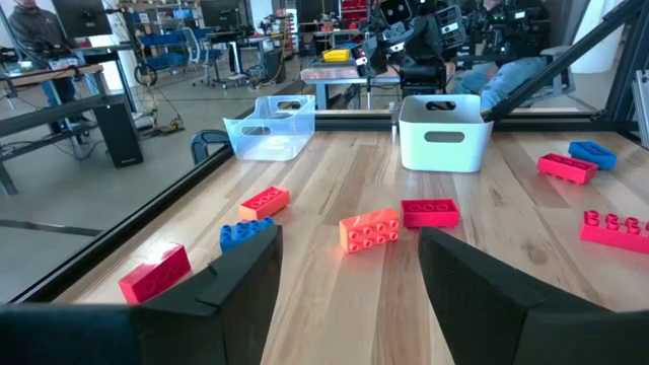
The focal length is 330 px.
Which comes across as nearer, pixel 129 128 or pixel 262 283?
pixel 262 283

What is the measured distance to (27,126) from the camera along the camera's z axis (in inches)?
99.00

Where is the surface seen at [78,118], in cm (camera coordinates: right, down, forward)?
(-241.3, -65.8, 315.7)

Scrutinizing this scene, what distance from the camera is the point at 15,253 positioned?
6.185ft

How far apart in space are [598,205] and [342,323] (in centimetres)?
36.8

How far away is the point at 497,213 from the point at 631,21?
45.4 centimetres

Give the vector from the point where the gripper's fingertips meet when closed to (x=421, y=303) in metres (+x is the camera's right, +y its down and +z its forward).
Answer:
(0.072, 0.083, 0.174)

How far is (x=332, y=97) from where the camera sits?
2.225 meters

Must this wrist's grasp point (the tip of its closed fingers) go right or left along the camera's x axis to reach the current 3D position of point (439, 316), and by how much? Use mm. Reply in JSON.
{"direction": "right", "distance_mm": 22}

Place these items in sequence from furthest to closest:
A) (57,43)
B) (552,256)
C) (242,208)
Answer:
(57,43)
(242,208)
(552,256)

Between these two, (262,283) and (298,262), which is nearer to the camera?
(262,283)

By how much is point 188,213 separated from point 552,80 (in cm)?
65.5

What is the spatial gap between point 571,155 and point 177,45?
4730 millimetres

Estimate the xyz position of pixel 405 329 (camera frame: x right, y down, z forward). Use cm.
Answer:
(6.2, 11.4, 26.0)

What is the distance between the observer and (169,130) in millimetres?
3576

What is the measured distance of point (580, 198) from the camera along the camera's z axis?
1.395ft

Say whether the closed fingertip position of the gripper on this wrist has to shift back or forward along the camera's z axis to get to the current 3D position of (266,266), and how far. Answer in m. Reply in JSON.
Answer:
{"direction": "back", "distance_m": 0.025}

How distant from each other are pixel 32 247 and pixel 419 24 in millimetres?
2447

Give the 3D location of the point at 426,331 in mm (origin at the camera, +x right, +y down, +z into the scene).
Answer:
(79, 115, 258)

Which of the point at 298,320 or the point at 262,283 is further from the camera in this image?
the point at 298,320

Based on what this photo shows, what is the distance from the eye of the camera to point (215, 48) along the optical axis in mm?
4573

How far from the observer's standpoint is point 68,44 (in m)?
2.795

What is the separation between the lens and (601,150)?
1.652ft

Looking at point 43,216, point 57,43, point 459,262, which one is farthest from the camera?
point 57,43

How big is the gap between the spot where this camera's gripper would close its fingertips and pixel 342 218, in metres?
0.315

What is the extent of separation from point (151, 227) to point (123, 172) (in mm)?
2880

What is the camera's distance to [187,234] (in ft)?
1.356
